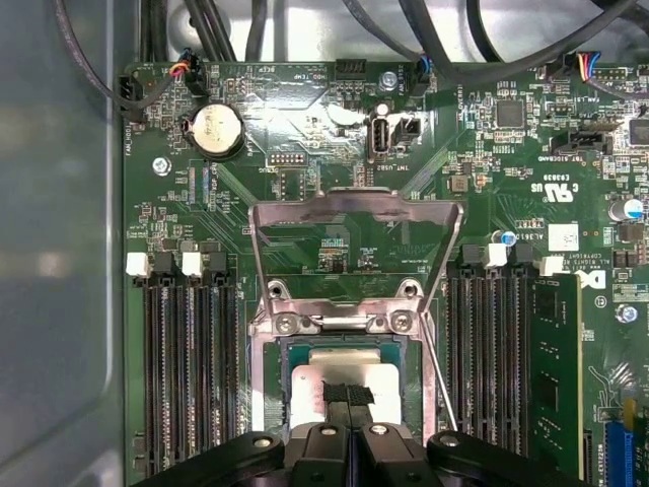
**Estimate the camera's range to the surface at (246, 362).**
16.5 cm from the camera.

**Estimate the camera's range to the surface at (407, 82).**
Roughly 17.0 cm from the viewpoint.

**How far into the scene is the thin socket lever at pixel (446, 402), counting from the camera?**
16.6 cm, roughly.

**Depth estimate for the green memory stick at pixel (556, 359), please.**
14.7 cm, roughly.

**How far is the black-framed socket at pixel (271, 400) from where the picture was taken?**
Close to 16.5 cm.

